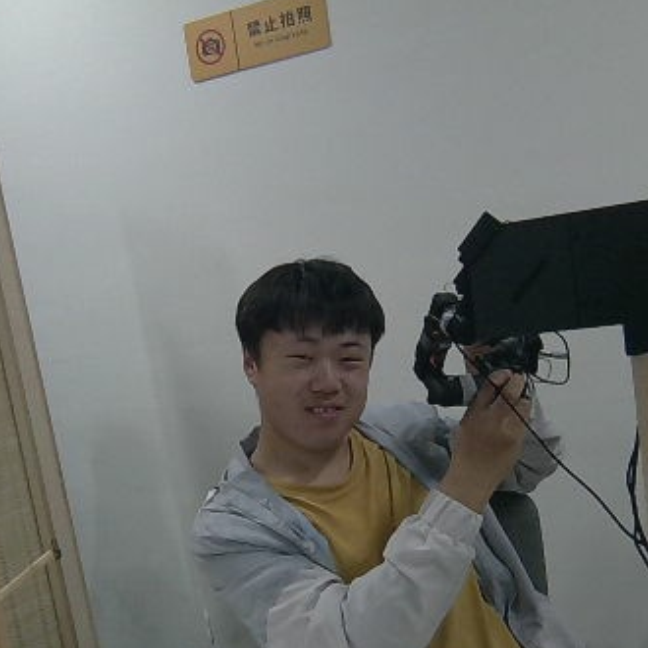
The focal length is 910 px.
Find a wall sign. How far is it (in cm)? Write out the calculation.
Pixel: (275, 28)
Edges: (189, 52), (327, 15)
Apparent size = √((327 − 189)² + (52 − 15)²) = 143 px
True size ≈ 38.7 cm
Depth = focal length × true size ÷ apparent size = 910 × 38.7 ÷ 143 = 246.3 cm
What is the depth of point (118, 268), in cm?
260.8
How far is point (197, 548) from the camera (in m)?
1.247
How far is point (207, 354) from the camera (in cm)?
255.8
